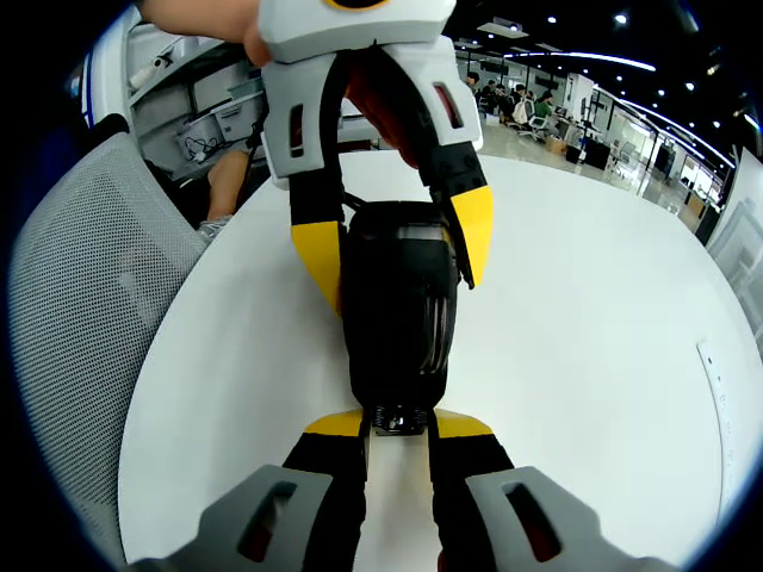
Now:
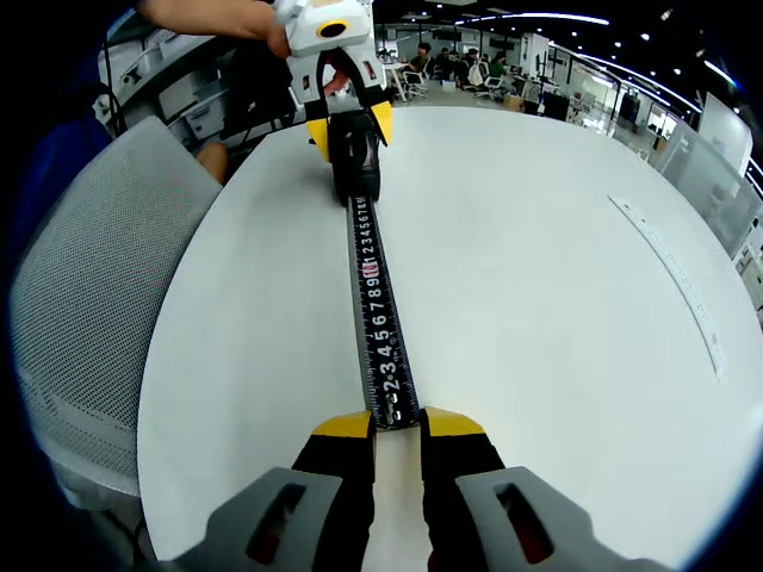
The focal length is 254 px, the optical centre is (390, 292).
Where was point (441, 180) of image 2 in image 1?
[532, 346]
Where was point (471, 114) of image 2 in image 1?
[546, 179]
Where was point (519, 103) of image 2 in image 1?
[561, 147]
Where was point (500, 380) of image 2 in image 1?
out of view
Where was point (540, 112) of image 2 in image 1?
[581, 159]
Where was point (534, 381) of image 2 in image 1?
out of view
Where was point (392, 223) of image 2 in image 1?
hidden
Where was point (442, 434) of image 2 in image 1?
on the gripper
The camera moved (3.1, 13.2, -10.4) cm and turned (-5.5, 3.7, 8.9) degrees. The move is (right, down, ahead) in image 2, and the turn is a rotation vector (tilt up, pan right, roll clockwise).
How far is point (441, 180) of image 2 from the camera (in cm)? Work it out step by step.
Same point in image 1: (532, 346)
Lens distortion: too large to triangulate
Depth ≈ 26.0 cm
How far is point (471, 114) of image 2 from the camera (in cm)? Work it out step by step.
Same point in image 1: (546, 179)
Lens distortion: too large to triangulate
Depth ≈ 44.7 cm
